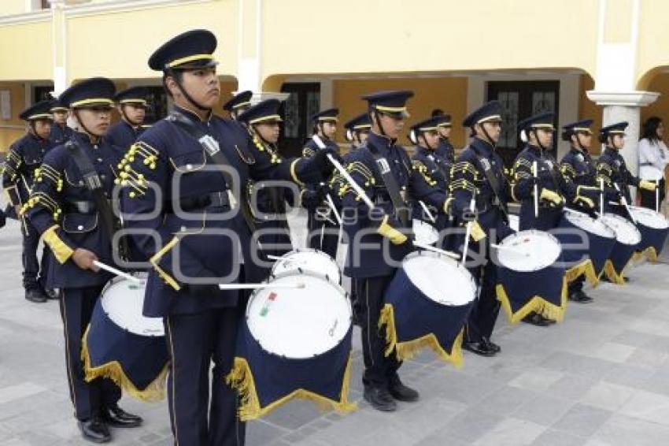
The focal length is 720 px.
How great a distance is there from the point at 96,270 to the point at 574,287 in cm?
523

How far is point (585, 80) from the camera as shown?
12.6m

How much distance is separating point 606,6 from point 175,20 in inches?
329

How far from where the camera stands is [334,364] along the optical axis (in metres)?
3.12

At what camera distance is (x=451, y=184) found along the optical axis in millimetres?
5387

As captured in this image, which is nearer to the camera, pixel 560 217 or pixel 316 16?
pixel 560 217

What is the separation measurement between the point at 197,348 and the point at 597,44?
7.98 meters

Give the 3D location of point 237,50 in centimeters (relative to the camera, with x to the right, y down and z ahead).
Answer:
(-180, -320, 1327)

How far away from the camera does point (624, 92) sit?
363 inches

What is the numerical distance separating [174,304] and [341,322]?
2.48 feet

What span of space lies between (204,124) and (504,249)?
3.09 m

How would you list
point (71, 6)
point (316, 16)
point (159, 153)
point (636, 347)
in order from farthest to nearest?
1. point (71, 6)
2. point (316, 16)
3. point (636, 347)
4. point (159, 153)

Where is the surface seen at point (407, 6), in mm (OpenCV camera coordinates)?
(1123, -3332, 11039)

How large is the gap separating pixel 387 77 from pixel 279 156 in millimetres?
10565

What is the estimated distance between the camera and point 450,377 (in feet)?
16.1

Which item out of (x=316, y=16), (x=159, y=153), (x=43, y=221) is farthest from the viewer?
(x=316, y=16)

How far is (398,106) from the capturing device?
4.30m

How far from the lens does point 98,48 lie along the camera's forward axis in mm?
15914

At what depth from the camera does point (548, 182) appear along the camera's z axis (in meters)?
6.42

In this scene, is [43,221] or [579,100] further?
[579,100]

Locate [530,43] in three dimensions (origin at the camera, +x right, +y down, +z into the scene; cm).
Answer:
(271, -247, 988)

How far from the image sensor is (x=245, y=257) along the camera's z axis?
10.1 feet
